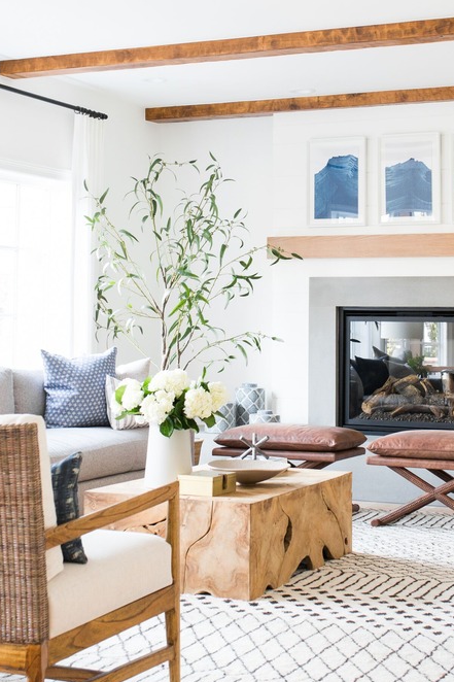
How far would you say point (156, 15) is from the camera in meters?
5.48

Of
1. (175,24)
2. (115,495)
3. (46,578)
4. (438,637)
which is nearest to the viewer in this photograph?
(46,578)

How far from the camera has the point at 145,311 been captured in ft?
26.4

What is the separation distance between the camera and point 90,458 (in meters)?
5.63

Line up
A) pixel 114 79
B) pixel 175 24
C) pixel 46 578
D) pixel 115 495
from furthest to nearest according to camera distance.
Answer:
pixel 114 79
pixel 175 24
pixel 115 495
pixel 46 578

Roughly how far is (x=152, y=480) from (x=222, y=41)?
2.65 meters

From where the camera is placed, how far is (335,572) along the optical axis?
4760 mm

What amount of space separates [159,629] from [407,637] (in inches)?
34.4

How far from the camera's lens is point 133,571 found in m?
3.10

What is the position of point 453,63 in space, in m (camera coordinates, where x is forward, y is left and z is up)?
(6.29, -1.34, 1.64)

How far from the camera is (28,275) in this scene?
7041 millimetres

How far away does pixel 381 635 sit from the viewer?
384 cm

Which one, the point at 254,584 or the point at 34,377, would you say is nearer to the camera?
the point at 254,584

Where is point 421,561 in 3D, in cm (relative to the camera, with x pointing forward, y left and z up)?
(504, -89, -101)

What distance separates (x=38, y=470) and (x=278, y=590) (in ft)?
6.55

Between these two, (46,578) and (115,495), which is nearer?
(46,578)

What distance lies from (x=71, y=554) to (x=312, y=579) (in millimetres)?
1877

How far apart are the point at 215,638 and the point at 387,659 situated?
0.61 m

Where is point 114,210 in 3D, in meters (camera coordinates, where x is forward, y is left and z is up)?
(7.71, 0.80, 0.93)

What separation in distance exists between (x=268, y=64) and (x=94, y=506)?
122 inches

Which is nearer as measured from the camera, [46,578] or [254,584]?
[46,578]

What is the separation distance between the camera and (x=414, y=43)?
219 inches

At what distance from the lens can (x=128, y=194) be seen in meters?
7.74
